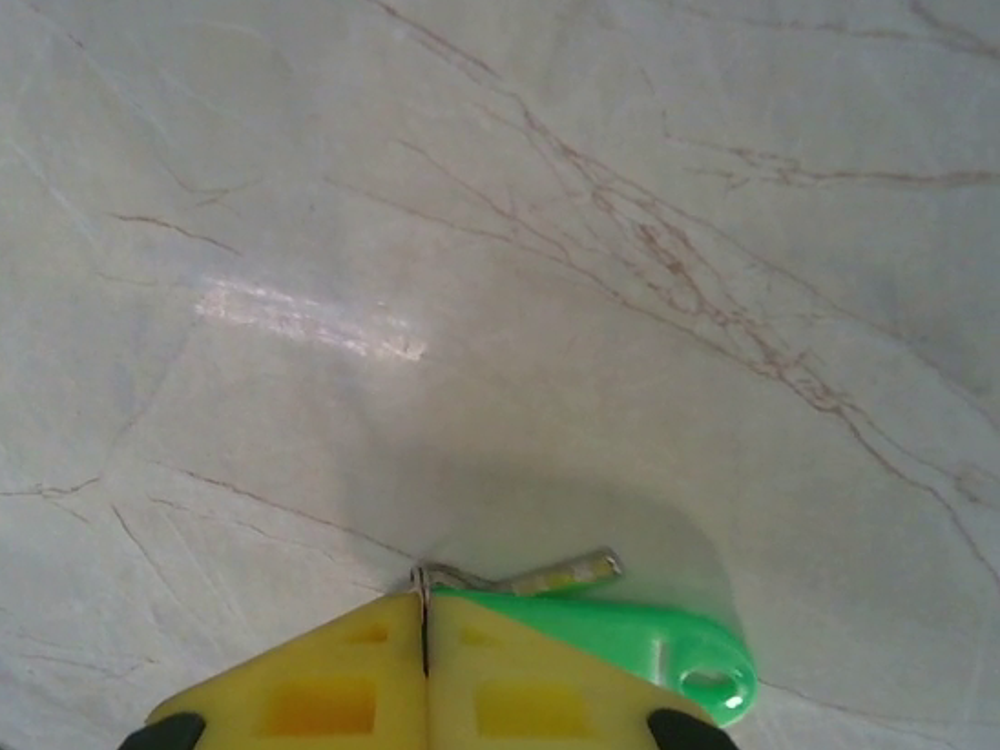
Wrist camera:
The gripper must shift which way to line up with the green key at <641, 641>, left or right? right
